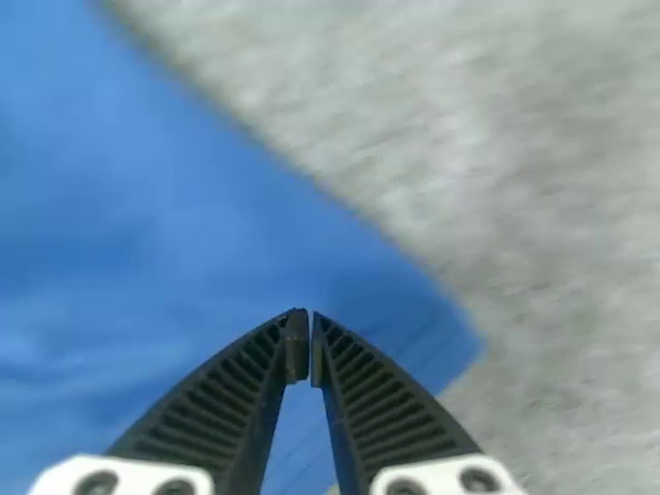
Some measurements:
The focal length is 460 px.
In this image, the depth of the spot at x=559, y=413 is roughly 178 mm.
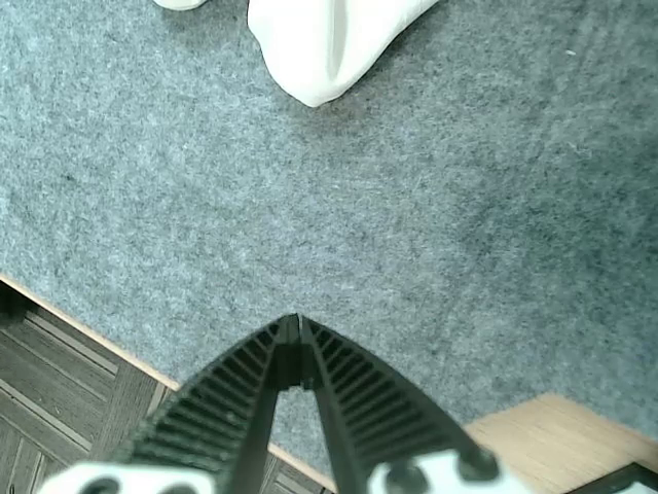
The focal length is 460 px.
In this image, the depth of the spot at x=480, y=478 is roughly 71 mm.
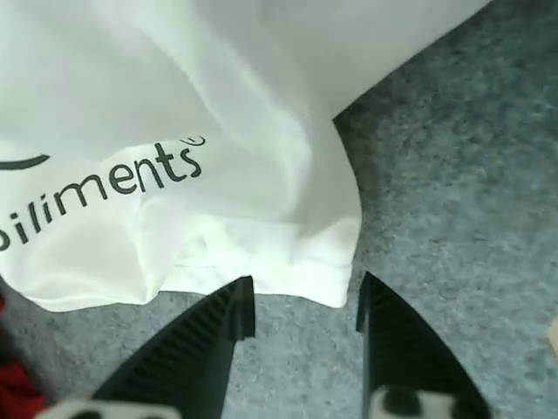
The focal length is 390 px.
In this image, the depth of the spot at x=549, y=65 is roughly 119 mm.
